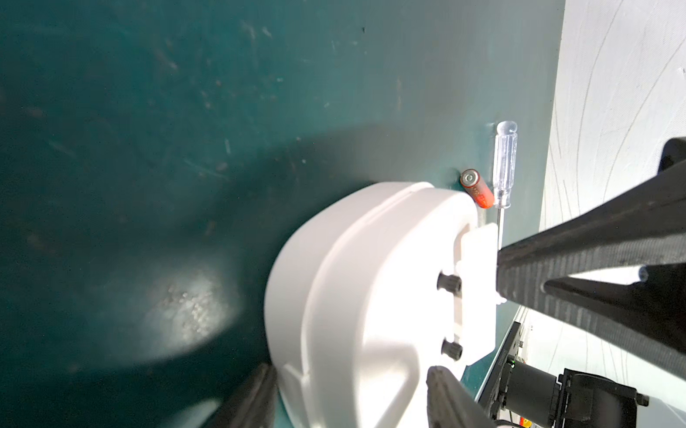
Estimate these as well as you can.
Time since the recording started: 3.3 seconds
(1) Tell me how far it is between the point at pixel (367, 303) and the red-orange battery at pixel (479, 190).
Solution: Close to 16.4 centimeters.
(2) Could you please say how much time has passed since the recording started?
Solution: 3.3 seconds have passed since the recording started.
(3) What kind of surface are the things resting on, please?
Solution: They are resting on a dark green, scuffed tabletop.
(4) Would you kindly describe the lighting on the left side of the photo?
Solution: Dim, with a soft glare
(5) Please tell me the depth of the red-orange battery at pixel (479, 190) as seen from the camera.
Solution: Close to 20.4 centimeters.
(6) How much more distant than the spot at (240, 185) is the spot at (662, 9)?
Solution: It's 33.3 centimeters deeper.
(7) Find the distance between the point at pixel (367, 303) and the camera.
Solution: About 7.2 centimeters.
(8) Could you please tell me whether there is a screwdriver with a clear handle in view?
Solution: Yes, a screwdriver with a clear handle is in view.
